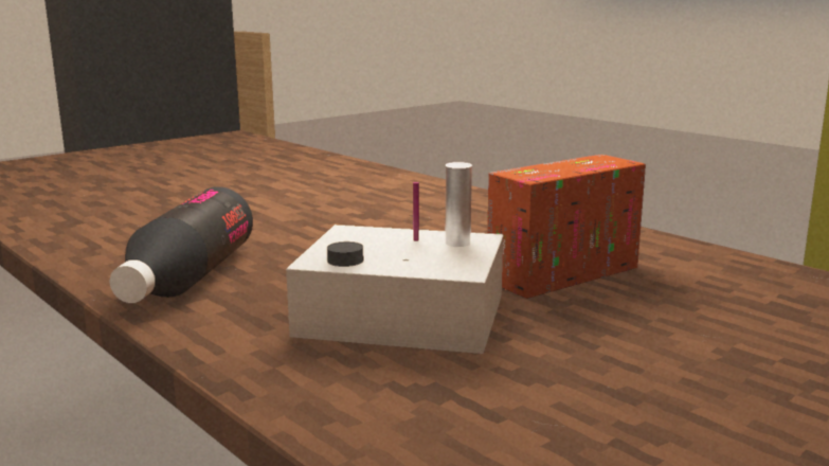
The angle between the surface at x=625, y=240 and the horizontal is 90°.
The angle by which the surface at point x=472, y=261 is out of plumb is 90°.
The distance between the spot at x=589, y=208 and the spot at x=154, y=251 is 36 centimetres.
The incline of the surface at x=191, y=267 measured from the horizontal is 86°.
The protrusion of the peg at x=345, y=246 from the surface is 1 centimetre.
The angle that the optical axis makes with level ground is 17°.
